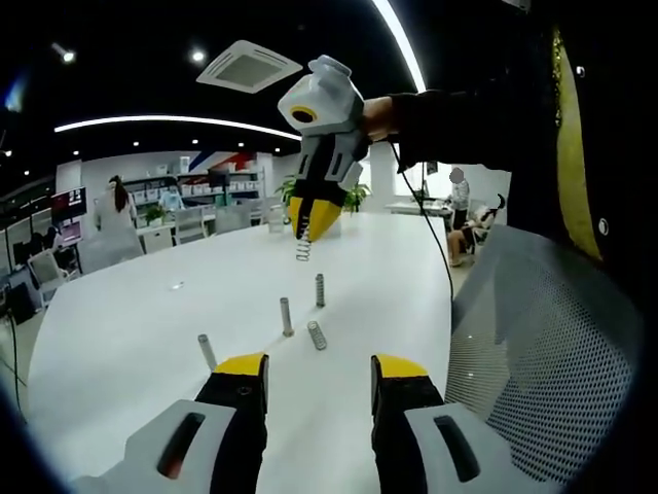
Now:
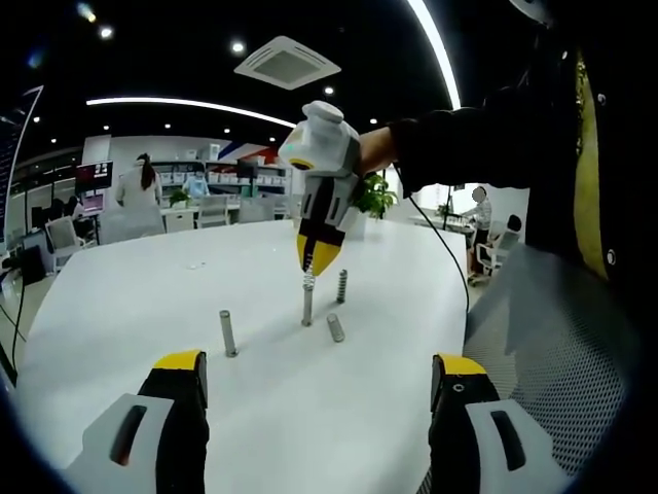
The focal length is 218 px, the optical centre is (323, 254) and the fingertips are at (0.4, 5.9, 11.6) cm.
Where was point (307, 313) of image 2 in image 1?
[287, 323]
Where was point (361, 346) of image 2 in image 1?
[344, 351]
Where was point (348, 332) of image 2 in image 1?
[330, 338]
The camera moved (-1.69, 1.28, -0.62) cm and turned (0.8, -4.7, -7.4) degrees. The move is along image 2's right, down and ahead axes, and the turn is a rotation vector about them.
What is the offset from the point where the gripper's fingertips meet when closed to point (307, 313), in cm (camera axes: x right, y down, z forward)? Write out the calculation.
In image 1: (287, 323)
Lens distortion: too large to triangulate
Depth ≈ 30.2 cm
Right of the camera ≈ -2.3 cm
Down from the camera ≈ 8.3 cm
Offset = (right, down, depth) − fingertips = (-2.3, 8.3, 30.2) − (0.4, 5.9, 11.6) = (-2.7, 2.4, 18.6) cm
Between the fingers? no
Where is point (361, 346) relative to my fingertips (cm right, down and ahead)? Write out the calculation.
In image 1: (344, 351)
Lens distortion: small
Without the rotation = (344, 351) rotated by (-0.8, 4.7, 7.4) degrees = (349, 359)
Parallax in y = 359 − 346 = 13 px
Pixels from centre = 359 − 254 = 105 px
Depth = (focal length × move down − pixels from centre × move ahead) ÷ parallax = (218 × 1.28 − 105 × (-0.62)) ÷ 13 = (279.04 − (-65.1)) ÷ 13 = 344.14 ÷ 13 = 26.5 cm
Right of the camera ≈ 4.9 cm
Down from the camera ≈ 12.0 cm
Offset = (right, down, depth) − fingertips = (4.9, 12.0, 26.5) − (0.4, 5.9, 11.6) = (4.5, 6.1, 14.9) cm
Between the fingers? no
